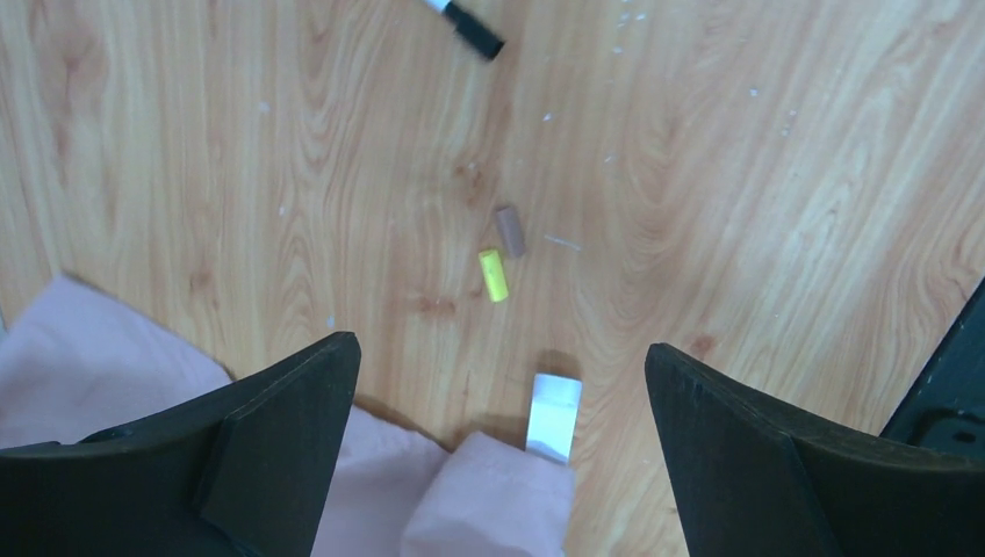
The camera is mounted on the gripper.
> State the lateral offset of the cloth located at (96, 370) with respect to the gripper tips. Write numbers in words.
left by thirty-four centimetres
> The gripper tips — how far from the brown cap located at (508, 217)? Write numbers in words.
fifteen centimetres
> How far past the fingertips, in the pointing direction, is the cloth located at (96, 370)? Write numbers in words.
twelve centimetres
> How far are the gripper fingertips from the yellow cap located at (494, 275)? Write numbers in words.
sixteen centimetres
